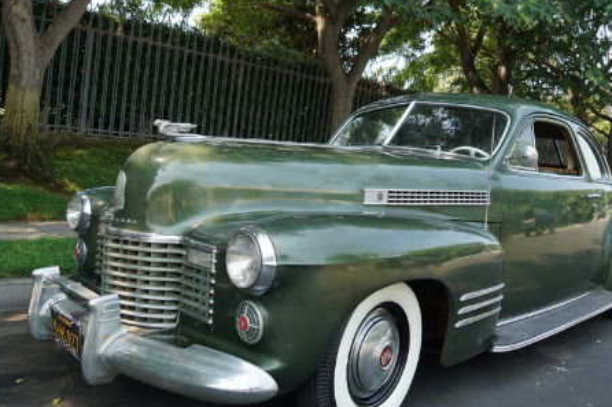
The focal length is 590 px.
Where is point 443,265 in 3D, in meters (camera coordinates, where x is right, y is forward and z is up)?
(0.68, 2.87, -0.30)

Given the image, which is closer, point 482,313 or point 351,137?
point 482,313

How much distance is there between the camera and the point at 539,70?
1390 centimetres

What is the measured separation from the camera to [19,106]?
25.9 feet

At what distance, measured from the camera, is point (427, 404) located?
3.14 meters

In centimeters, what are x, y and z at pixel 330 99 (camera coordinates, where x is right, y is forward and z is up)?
(56, 1381, 244)

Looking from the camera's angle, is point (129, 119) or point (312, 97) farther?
point (312, 97)

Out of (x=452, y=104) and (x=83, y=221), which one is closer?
(x=83, y=221)

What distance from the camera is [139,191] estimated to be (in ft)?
9.43

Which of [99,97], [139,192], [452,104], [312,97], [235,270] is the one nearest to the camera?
[235,270]

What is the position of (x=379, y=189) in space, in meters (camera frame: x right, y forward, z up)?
(0.40, 3.18, 0.07)

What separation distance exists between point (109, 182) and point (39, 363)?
18.7 ft

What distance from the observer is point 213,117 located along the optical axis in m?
11.9

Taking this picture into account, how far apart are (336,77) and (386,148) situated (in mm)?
6954

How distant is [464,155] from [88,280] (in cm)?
242

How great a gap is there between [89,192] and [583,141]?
3.87 metres

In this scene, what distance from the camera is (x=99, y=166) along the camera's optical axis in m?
9.14

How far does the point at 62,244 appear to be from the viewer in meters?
5.57

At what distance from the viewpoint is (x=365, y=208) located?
122 inches

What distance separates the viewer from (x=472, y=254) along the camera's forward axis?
3.06m

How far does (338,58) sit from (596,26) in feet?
15.5

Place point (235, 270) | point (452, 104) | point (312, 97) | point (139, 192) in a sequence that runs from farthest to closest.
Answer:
point (312, 97) > point (452, 104) > point (139, 192) > point (235, 270)

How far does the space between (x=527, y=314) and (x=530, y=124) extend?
1.32m
